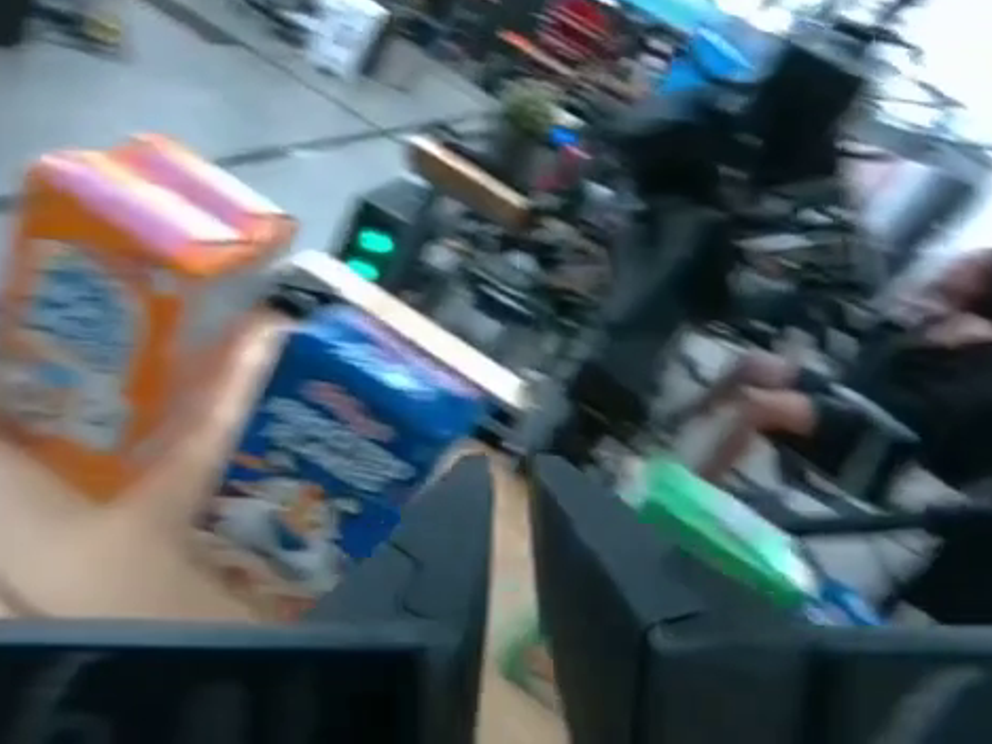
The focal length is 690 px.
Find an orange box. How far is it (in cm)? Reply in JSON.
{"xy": [147, 236], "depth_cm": 24.2}
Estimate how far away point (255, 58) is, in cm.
474.1
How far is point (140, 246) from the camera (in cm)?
24.1
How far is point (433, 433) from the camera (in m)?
0.233
